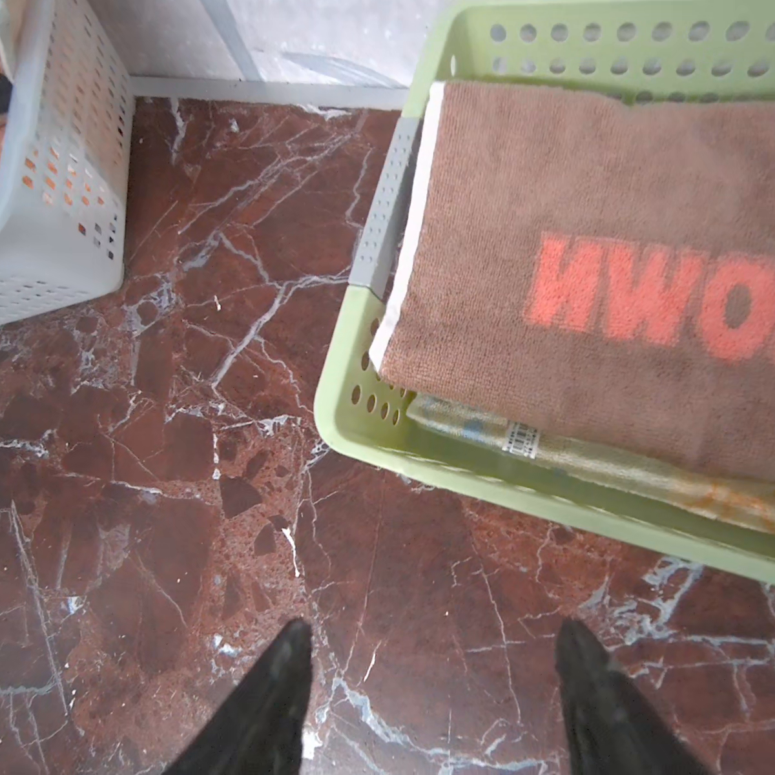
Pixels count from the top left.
Is the Euclidean distance from the gripper fingertips to the brown towel seen at (761, 292) greater than 71 mm? Return a boolean.
Answer: true
in the photo, which way should the gripper shift sideways to get out of the way of the green basket seen at (709, 50)?
Answer: left
Considering only the image's vertical axis, to reach the green basket seen at (709, 50), which way does the brown towel seen at (761, 292) need to move?
Answer: up
